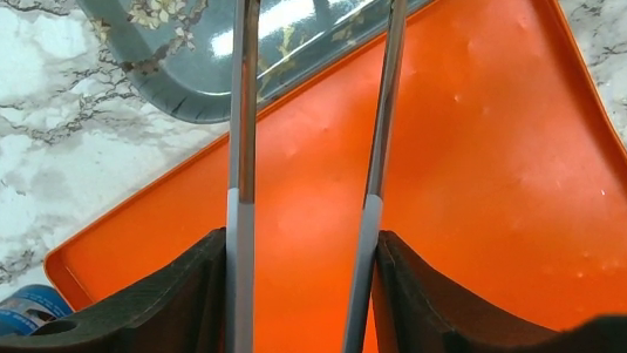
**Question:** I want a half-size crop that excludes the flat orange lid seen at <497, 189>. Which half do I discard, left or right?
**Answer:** right

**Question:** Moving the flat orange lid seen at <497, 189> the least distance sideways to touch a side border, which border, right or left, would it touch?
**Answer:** right

